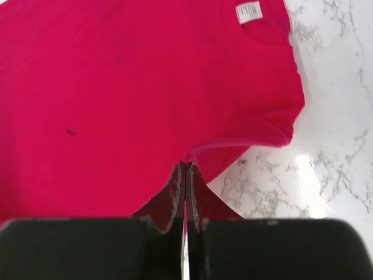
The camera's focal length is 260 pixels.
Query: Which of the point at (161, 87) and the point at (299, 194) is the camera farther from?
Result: The point at (161, 87)
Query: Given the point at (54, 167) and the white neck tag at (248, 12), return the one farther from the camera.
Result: The point at (54, 167)
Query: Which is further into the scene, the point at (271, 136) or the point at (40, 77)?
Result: The point at (40, 77)
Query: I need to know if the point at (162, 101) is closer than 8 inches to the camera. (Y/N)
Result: N
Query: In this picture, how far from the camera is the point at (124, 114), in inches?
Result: 15.1 inches
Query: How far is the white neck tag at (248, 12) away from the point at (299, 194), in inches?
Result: 9.3 inches
